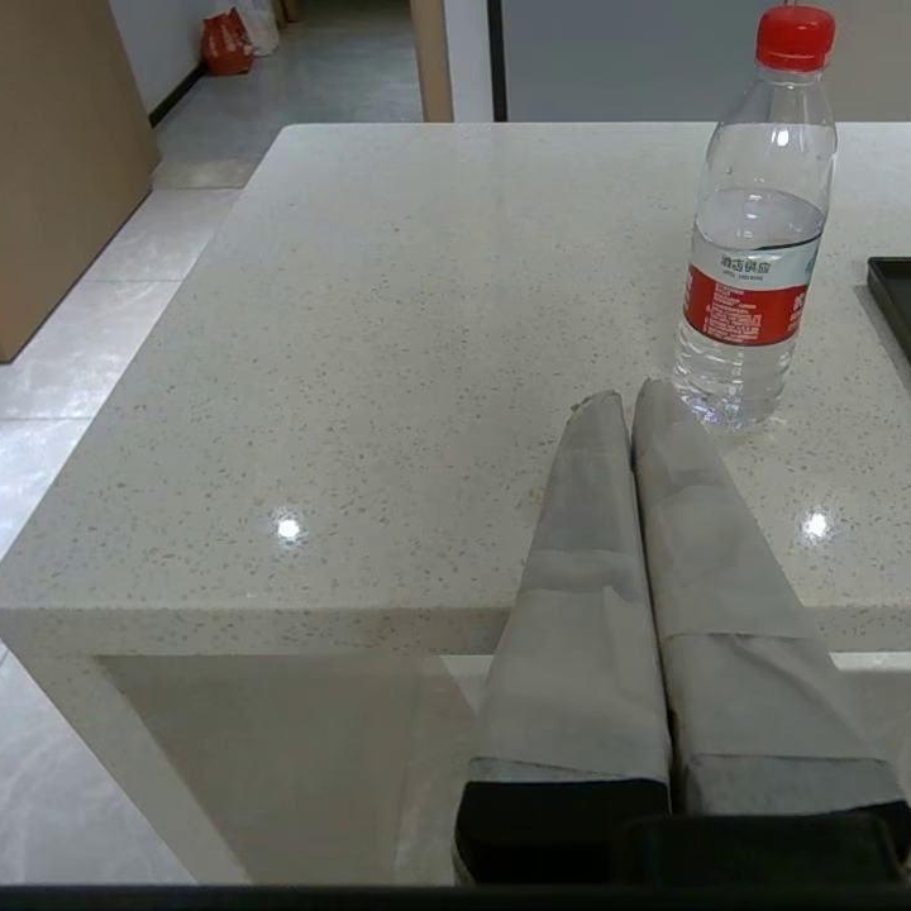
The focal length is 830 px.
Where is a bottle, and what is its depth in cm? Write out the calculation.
Location: (773, 143)
Edge pixels: (699, 206), (824, 224)
Size in pixels = √((824 − 699)² + (224 − 206)²) = 126 px
Actual size ≈ 6.0 cm
Depth = focal length × actual size / size in pixels = 830 × 6.0 / 126 = 39.5 cm
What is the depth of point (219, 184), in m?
2.42
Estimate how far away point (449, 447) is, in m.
0.46
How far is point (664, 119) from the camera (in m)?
1.74
